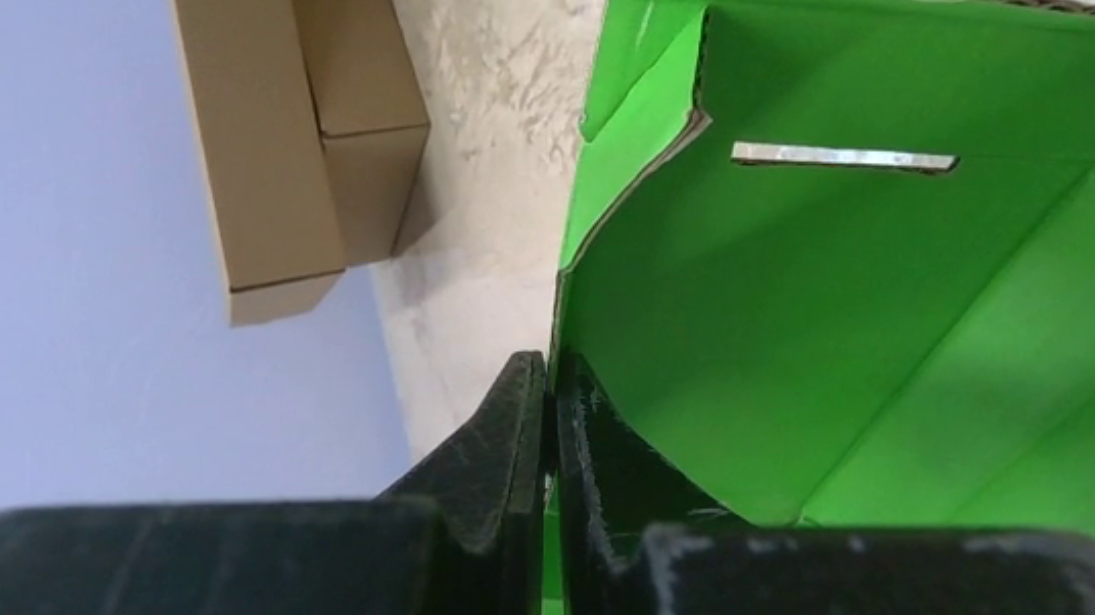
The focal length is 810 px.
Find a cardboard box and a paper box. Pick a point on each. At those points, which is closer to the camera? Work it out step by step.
Cardboard box: at (309, 109), depth: about 43.9 cm
Paper box: at (881, 250), depth: about 13.6 cm
Compare the depths: 13.6 < 43.9
Closer to the camera: paper box
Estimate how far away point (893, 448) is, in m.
0.169
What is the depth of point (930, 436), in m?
0.160
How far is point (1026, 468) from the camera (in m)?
0.146
